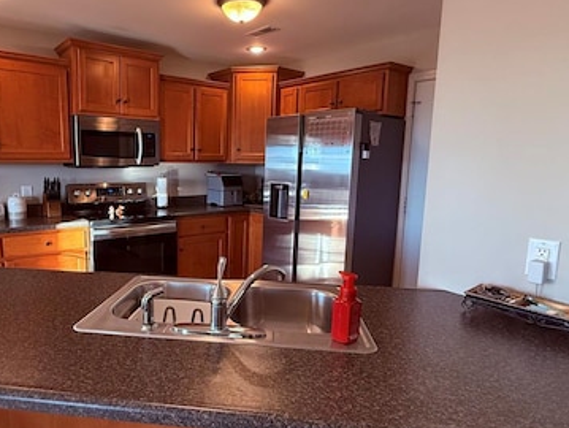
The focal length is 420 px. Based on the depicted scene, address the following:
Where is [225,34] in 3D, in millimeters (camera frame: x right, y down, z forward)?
(-511, -1480, 3416)

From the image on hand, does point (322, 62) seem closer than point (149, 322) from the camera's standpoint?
No

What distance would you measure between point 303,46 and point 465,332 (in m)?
3.32

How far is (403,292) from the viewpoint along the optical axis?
1.55 metres

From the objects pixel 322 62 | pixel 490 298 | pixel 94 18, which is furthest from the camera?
pixel 322 62

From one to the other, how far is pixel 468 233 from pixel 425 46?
2.54 m

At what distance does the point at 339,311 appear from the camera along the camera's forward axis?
3.57 ft

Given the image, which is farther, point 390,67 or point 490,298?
point 390,67

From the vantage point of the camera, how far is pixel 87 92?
122 inches

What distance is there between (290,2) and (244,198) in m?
2.10

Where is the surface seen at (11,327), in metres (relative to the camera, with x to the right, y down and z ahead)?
(-0.74, 0.31, 1.01)

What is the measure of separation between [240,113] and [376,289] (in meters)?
3.08

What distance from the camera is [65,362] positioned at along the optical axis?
0.85 m

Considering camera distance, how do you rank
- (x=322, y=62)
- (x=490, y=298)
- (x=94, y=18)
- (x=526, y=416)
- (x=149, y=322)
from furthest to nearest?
(x=322, y=62)
(x=94, y=18)
(x=490, y=298)
(x=149, y=322)
(x=526, y=416)

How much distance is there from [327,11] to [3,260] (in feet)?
9.37

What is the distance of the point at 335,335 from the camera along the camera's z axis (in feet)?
3.58

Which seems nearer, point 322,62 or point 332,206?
point 332,206

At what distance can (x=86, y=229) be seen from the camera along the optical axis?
3.00m

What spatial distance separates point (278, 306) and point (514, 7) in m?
1.21

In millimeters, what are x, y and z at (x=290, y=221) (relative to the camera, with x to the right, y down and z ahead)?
(19, 61, 3459)

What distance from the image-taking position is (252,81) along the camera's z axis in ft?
13.8

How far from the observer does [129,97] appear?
3.34 meters

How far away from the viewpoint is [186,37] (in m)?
3.45
